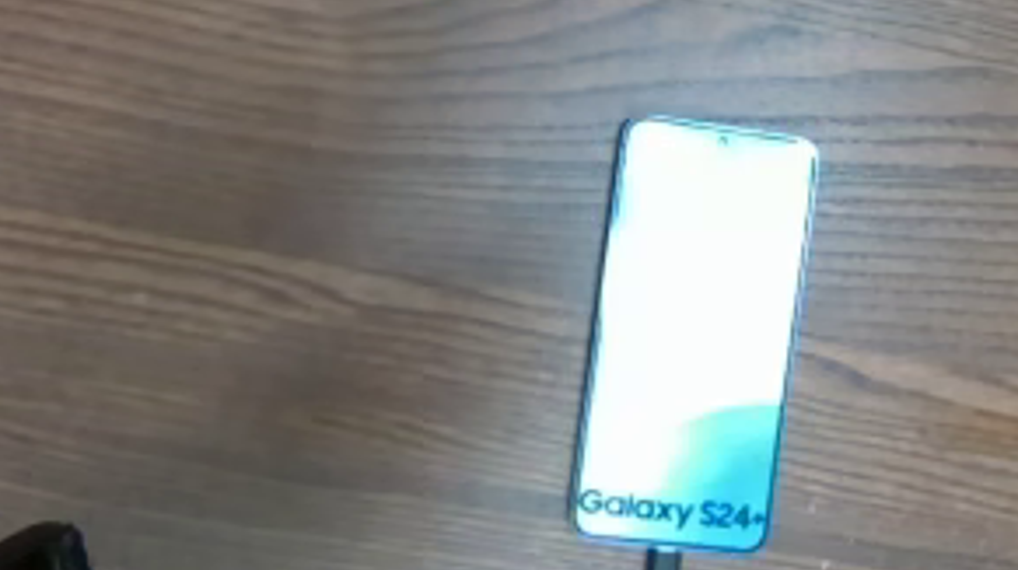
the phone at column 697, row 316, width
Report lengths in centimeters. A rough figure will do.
7 cm
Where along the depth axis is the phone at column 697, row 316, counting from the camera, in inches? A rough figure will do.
17 in
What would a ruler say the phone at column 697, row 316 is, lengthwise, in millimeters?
157 mm
